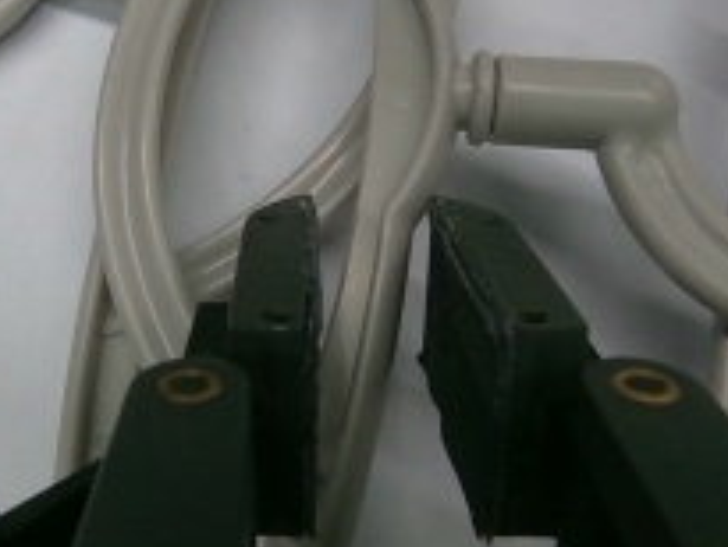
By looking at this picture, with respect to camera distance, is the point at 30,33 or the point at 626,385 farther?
the point at 30,33

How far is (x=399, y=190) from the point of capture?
91 mm

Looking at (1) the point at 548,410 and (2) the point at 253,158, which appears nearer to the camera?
(1) the point at 548,410

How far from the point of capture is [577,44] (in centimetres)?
13.7

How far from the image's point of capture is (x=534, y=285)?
77 mm

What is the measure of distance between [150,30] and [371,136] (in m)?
0.03

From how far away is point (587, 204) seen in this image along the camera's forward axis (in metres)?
0.13

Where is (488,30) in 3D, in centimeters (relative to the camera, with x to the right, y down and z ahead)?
(2.2, -4.4, 13.7)

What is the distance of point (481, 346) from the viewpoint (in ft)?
0.25

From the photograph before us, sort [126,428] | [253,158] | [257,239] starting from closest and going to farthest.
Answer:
[126,428], [257,239], [253,158]

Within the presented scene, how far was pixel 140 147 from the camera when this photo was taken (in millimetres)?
92

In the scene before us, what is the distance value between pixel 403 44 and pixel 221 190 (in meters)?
0.04

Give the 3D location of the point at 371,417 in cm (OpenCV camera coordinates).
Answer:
(0.1, 1.6, 9.0)

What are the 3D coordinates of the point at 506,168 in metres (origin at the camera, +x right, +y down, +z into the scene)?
(0.024, -0.018, 0.131)

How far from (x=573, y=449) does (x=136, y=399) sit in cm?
3.8

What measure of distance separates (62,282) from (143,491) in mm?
77

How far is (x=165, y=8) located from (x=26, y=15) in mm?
51

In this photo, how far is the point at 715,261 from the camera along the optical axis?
87 mm

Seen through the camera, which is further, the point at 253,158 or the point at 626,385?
the point at 253,158

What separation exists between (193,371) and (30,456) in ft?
0.21

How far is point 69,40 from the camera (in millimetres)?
132

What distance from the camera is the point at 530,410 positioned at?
0.238 feet

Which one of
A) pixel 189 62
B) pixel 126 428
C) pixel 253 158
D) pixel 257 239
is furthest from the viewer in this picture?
pixel 253 158
